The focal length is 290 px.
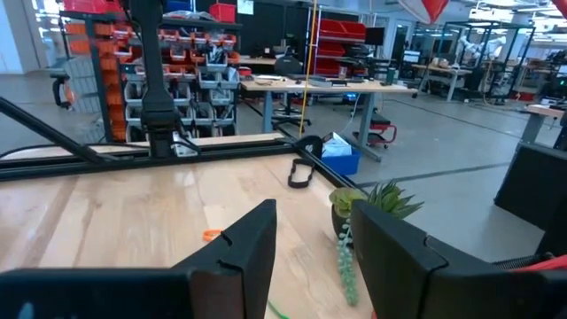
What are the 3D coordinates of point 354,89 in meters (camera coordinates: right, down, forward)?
(0.638, -0.659, 2.618)

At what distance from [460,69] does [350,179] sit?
13.990ft

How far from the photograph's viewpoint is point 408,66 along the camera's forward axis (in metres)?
5.557

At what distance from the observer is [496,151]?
3.442 meters

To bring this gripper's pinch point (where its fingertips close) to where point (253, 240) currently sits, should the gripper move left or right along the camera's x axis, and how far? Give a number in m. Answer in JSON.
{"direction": "left", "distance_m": 0.018}

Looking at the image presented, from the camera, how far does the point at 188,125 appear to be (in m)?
2.223

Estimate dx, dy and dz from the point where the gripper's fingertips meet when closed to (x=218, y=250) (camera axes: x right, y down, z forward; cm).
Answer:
(-2.6, 0.2, -4.3)

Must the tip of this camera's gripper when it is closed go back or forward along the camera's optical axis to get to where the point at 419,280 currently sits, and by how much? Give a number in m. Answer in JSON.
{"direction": "back", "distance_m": 0.048}

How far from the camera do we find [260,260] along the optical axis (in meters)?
0.075

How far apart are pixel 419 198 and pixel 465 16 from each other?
464.4 centimetres

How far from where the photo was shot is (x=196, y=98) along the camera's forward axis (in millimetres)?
2236

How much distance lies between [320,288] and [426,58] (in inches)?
242.58

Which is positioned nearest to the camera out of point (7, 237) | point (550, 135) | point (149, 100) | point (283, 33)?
point (7, 237)

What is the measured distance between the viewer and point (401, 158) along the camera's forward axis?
3075mm

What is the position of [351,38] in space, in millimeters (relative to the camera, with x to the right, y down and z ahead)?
(1044, -1930, 4500)

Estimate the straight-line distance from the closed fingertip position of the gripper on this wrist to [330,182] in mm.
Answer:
568

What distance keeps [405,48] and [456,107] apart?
1.460 m

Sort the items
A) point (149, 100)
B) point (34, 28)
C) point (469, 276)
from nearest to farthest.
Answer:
point (469, 276), point (149, 100), point (34, 28)

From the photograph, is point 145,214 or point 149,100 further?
point 149,100

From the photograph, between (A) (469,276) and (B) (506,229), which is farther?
(B) (506,229)

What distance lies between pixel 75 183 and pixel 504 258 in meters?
2.166

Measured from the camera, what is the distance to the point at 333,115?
13.494 ft

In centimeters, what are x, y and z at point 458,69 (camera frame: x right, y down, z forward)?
(320.9, -169.5, 526.6)

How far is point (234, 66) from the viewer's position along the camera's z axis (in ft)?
7.286

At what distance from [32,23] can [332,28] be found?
4924 millimetres

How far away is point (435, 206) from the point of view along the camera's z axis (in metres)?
2.218

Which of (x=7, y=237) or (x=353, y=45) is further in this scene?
(x=353, y=45)
